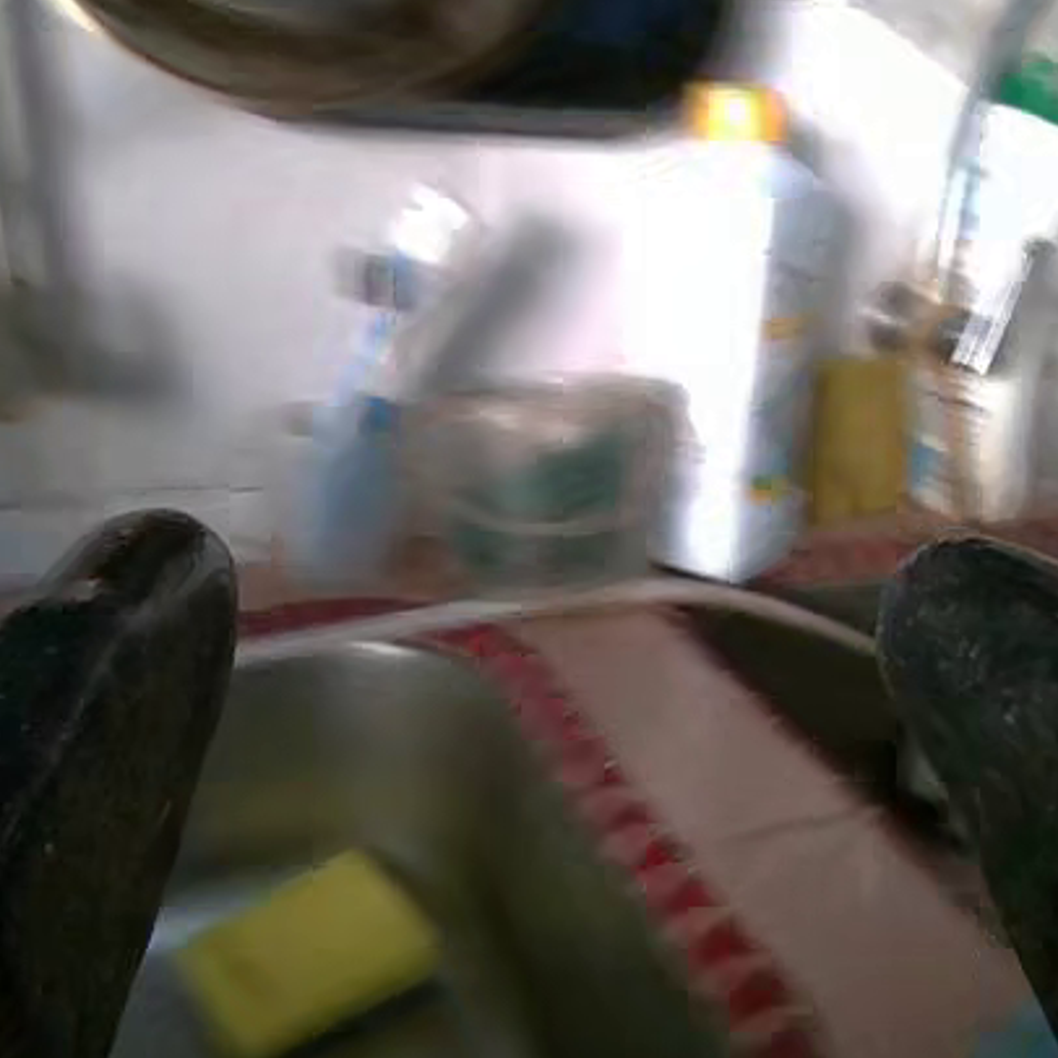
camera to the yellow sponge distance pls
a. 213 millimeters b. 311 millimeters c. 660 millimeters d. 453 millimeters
d.
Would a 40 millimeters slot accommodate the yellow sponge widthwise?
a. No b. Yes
a.
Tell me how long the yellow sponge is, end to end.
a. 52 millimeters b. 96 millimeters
b.
